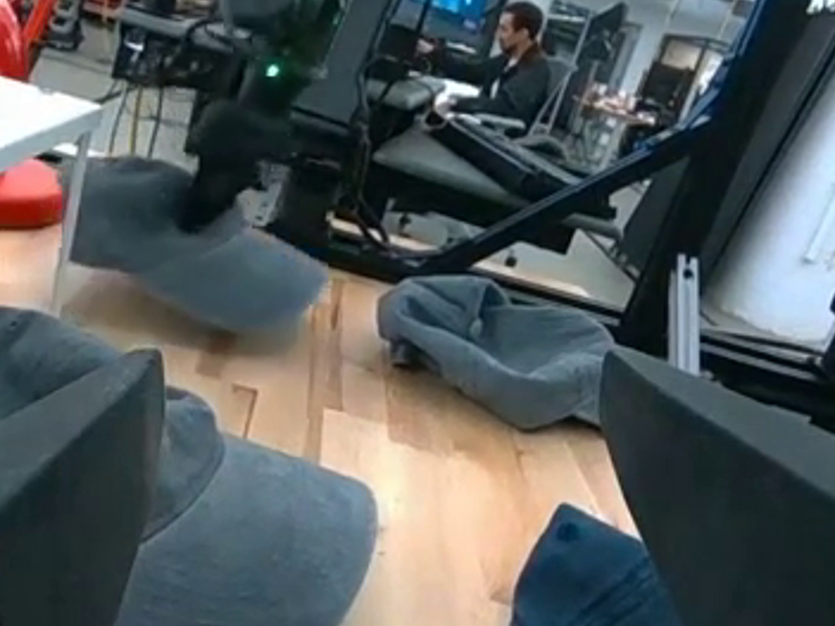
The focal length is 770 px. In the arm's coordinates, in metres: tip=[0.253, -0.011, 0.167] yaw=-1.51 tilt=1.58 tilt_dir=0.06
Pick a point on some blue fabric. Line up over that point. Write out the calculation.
Blue fabric: pixel (591, 620)
Spot straight below the gripper: (305, 614)
Error right in the picture ~ 0.150 m
Error up in the picture ~ 0.147 m
Picture right, in the arm's axes = (cos(yaw), sin(yaw)) = (cos(-1.51), sin(-1.51)) = (0.061, -0.998)
Picture up, in the arm's axes = (-sin(yaw), cos(yaw)) = (0.998, 0.061)
Move = error right * picture right + error up * picture up = 0.150 * (0.061, -0.998) + 0.147 * (0.998, 0.061) = (0.156, -0.141) m
Goal = tip + move = (0.253, -0.011) + (0.156, -0.141) = (0.409, -0.152) m
Distance to move = sqrt(0.156**2 + (-0.141)**2) = 0.210 m
Lined up before the move (within 0.02 m)? 0.210 >= 0.02, so no
